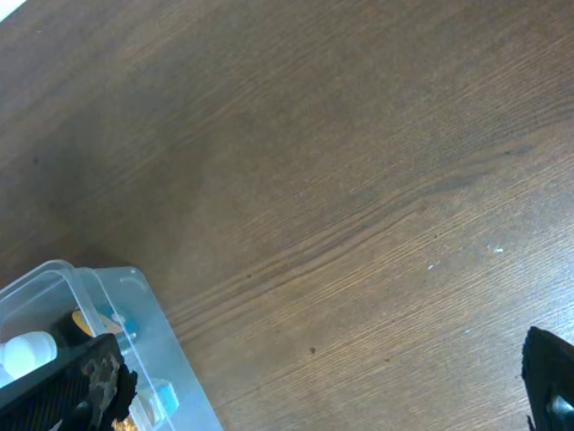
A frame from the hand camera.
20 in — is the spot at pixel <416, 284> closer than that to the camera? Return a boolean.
True
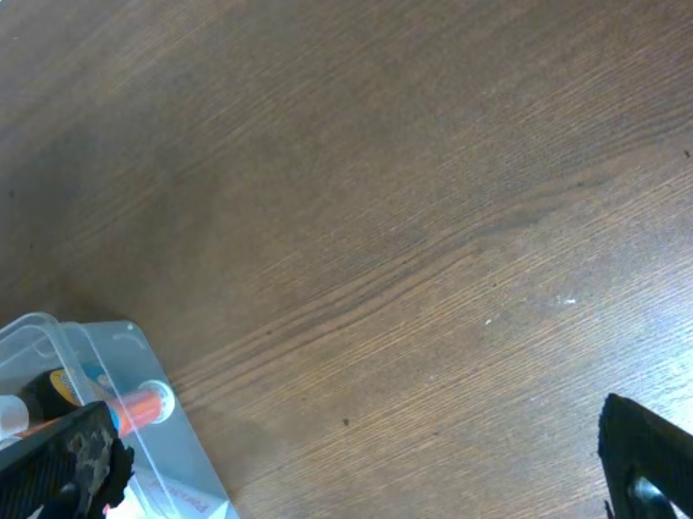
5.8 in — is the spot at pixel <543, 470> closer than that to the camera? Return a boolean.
False
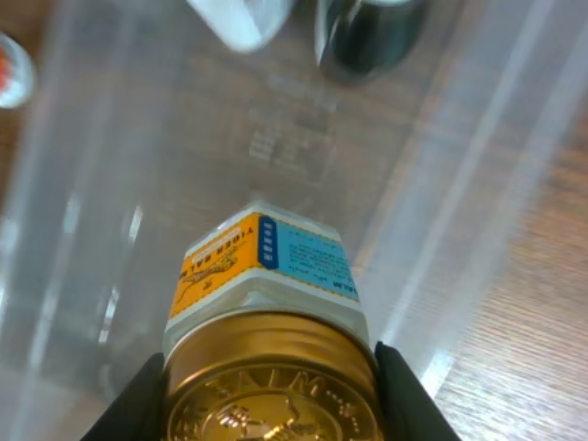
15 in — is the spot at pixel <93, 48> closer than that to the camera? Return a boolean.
True
